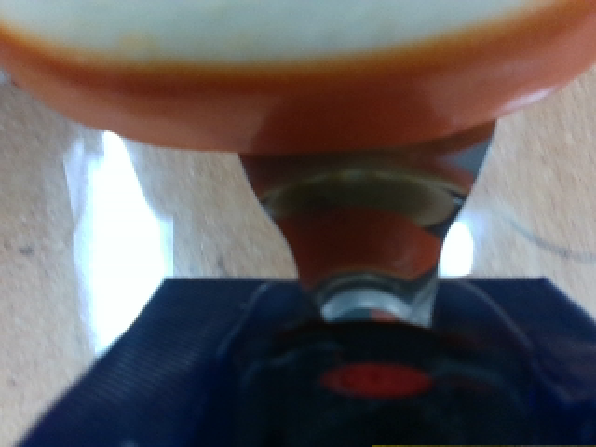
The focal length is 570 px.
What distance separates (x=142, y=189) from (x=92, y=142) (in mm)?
32

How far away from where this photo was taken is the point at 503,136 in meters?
0.254

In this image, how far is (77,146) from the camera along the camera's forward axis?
263mm

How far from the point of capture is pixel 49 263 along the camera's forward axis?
261mm

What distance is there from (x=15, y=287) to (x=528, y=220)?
0.762 feet

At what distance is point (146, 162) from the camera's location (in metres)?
0.261

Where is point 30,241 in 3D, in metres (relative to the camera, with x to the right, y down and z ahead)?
(-0.126, 0.009, 0.262)

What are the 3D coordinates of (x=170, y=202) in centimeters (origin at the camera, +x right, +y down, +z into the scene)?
(-6.2, -0.9, 25.9)

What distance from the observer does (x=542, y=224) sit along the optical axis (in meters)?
0.252

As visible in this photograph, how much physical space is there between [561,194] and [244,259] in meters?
0.143

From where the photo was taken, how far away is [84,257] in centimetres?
26.1

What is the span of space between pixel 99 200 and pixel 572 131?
0.702 ft

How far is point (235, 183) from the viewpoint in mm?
258

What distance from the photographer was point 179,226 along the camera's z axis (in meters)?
0.259

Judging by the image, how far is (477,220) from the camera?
253 mm

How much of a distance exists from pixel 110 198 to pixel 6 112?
63 millimetres

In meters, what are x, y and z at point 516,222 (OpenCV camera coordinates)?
(0.092, 0.000, 0.252)

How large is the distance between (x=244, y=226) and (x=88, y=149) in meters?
0.080
